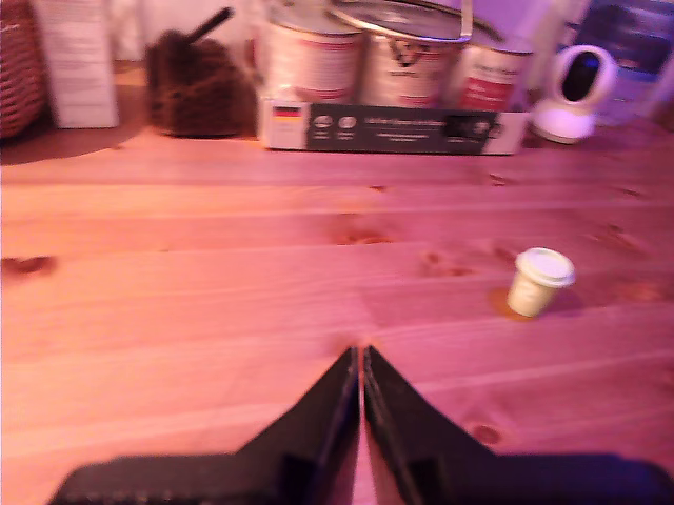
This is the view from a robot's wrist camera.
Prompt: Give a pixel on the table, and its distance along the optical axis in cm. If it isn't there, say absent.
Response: (211, 273), 33.4 cm

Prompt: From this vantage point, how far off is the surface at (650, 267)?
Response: about 42.6 cm

